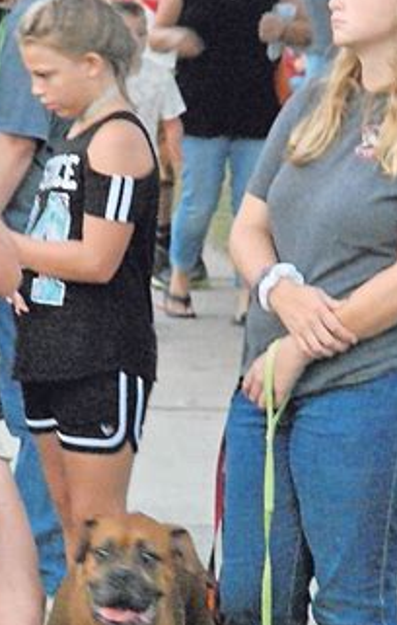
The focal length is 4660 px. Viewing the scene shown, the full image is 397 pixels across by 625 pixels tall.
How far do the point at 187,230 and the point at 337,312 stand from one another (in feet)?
42.5

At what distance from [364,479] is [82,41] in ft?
5.12

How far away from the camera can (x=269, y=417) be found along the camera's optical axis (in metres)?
9.18

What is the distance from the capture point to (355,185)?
912 centimetres

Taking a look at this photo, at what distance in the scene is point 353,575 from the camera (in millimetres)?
9135

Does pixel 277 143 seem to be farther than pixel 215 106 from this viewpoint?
No

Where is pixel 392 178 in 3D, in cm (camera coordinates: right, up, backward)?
(38, 26, -904)

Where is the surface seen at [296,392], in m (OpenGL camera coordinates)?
(0.19, -0.16, -9.23)

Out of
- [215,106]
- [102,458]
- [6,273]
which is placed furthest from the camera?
[215,106]

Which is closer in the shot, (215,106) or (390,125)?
(390,125)

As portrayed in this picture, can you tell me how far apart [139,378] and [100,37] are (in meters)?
0.85

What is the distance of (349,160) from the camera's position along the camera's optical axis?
9.18 meters

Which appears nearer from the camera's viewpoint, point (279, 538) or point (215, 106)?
point (279, 538)

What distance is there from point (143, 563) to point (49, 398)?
1332 mm

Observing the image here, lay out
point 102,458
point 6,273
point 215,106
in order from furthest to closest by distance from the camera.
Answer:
point 215,106 → point 102,458 → point 6,273

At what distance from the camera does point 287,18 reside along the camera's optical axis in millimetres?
21609

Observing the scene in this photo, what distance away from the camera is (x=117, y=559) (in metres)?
9.27

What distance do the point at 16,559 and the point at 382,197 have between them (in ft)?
3.35

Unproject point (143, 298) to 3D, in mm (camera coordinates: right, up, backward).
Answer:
(-127, 31, -10649)

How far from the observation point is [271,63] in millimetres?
21628

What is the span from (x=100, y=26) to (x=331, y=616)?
1.68 m

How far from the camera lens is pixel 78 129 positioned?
10354 mm

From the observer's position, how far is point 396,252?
9118 mm
